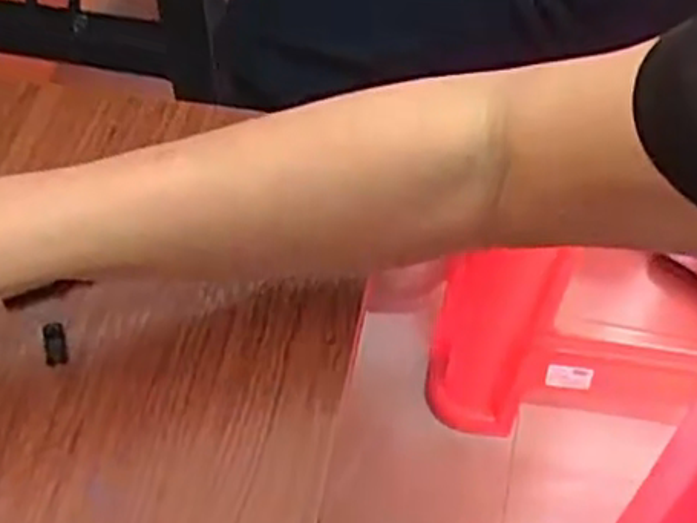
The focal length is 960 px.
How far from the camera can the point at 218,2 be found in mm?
556

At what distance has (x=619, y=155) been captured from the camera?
30.6cm

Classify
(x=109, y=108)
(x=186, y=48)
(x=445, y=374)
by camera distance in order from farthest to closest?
(x=445, y=374), (x=186, y=48), (x=109, y=108)

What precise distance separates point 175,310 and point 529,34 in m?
0.302

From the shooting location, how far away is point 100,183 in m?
0.352

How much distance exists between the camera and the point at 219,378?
411 mm

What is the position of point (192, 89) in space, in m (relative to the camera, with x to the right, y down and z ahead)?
(-0.096, -0.106, 0.588)

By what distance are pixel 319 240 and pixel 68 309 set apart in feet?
0.411

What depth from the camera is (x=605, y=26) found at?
0.582 m

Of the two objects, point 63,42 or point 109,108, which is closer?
point 109,108

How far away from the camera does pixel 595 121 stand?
1.034ft

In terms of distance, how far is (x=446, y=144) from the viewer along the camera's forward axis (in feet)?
1.157

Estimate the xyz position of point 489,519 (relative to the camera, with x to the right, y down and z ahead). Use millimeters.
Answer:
(142, 259, 966)

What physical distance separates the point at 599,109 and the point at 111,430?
0.229 meters

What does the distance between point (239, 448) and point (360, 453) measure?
64.2cm

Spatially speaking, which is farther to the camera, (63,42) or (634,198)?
(63,42)

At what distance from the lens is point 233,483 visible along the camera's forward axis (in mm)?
379

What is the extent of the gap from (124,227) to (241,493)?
0.113 meters

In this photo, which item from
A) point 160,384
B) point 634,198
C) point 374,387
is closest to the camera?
point 634,198

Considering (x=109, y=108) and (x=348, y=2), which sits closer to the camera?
(x=109, y=108)

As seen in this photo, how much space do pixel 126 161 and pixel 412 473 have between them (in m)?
0.707

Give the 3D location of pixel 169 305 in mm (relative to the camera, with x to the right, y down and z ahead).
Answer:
(-80, 20, 429)

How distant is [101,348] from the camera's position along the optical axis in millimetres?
415
